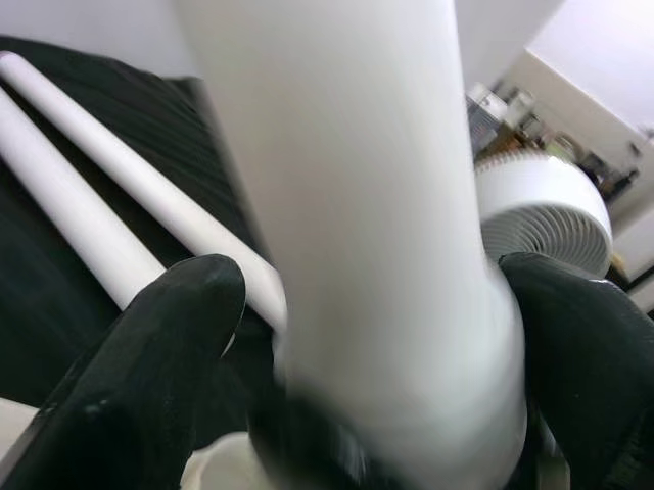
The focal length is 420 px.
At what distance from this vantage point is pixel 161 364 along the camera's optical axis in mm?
61

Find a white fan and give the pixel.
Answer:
(542,214)

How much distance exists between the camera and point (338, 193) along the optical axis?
5.9cm

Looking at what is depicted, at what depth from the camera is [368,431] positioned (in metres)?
0.067

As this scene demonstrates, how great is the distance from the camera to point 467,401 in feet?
0.222

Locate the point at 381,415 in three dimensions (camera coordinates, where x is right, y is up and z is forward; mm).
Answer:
(8, -28, 66)

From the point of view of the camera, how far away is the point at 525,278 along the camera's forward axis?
77 millimetres

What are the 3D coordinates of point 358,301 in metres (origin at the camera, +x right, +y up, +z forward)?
(0.004, -0.009, 0.064)

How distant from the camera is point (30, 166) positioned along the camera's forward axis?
30.8cm

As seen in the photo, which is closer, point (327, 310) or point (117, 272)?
point (327, 310)

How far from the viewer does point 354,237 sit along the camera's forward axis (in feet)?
0.199

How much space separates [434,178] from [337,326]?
28mm

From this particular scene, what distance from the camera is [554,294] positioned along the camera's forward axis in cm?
7.2

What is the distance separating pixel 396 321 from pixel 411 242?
0.013m

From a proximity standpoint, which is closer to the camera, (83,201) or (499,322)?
(499,322)

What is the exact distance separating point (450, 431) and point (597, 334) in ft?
0.093

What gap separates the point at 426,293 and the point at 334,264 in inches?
0.61
